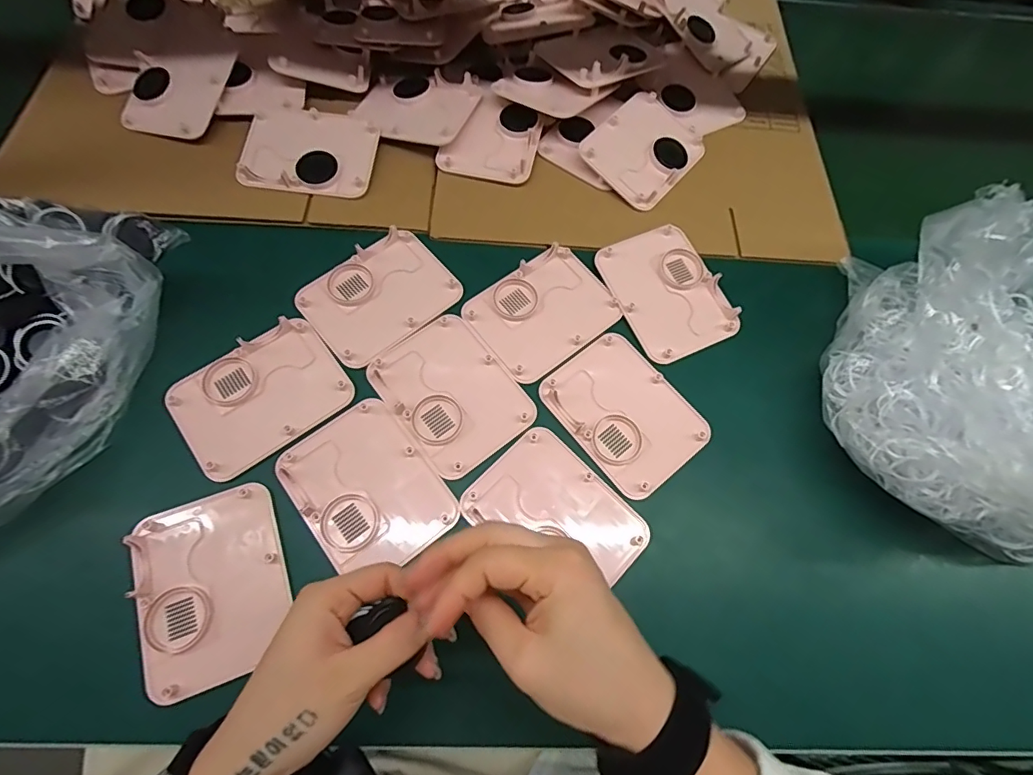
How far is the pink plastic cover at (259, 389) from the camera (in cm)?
39.9
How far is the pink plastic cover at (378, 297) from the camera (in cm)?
44.3
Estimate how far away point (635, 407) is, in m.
0.414
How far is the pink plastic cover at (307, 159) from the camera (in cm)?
48.8
